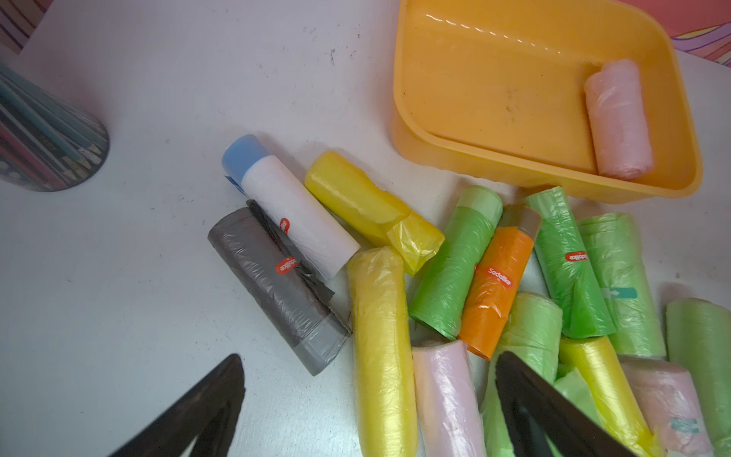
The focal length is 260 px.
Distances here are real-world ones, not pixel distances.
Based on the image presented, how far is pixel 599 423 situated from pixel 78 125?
20.47 inches

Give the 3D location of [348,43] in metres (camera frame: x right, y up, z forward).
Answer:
(-0.023, 0.218, 0.330)

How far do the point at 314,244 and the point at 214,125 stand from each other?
0.570 ft

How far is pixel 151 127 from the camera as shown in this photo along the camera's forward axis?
0.867 ft

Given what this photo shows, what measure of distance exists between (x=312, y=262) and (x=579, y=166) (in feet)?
1.191

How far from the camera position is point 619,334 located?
257 millimetres

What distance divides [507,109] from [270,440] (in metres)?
0.434

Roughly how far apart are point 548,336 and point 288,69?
1.252 feet

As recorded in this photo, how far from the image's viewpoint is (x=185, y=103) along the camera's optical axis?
0.276 meters

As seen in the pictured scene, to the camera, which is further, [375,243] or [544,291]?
[544,291]

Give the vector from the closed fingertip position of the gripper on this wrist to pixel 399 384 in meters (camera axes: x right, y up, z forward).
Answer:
(0.026, -0.070, 0.111)

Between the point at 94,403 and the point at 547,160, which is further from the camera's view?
the point at 547,160

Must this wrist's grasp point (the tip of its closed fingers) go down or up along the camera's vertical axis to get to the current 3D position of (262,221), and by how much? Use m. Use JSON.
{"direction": "up", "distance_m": 0.053}

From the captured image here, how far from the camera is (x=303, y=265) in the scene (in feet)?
0.778

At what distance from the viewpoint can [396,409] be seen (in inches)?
7.91

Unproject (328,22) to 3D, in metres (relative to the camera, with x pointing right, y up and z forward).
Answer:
(-0.049, 0.247, 0.334)

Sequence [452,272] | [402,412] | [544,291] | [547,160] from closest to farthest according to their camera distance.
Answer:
[402,412]
[452,272]
[544,291]
[547,160]

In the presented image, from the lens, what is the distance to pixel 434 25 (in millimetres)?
348

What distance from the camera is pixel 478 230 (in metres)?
0.255

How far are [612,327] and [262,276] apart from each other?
33.5 cm

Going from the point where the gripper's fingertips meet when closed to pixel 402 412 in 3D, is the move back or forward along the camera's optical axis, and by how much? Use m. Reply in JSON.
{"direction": "forward", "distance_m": 0.106}

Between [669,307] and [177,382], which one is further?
[669,307]

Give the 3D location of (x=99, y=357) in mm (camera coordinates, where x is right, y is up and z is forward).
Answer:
(-223, -104, 212)

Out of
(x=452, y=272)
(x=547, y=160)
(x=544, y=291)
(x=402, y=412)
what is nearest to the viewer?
(x=402, y=412)

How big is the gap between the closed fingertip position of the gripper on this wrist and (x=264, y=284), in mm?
145

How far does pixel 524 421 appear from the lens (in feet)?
0.258

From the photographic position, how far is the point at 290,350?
238mm
